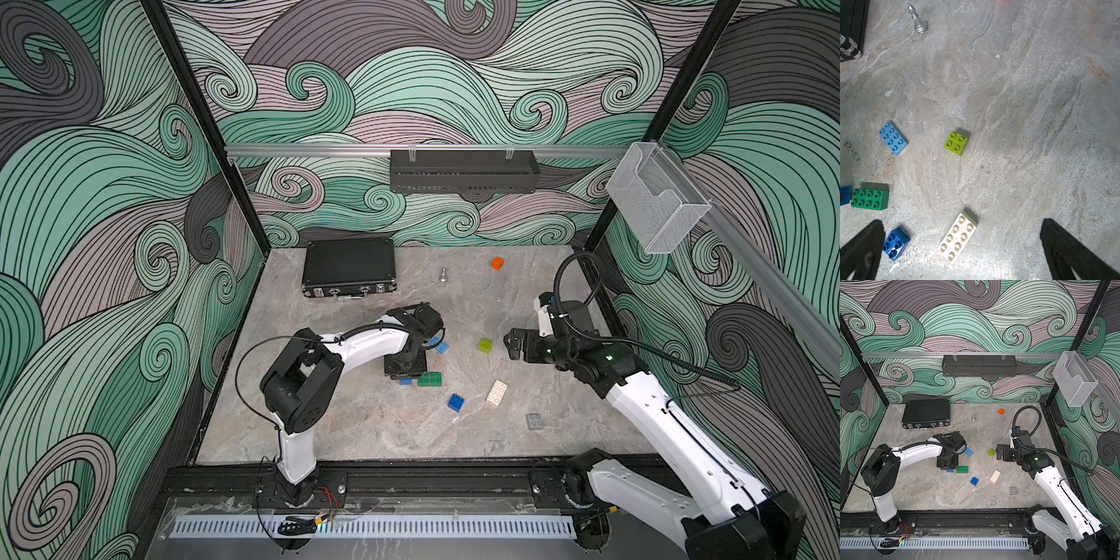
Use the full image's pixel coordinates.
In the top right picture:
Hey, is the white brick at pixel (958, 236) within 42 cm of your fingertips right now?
yes
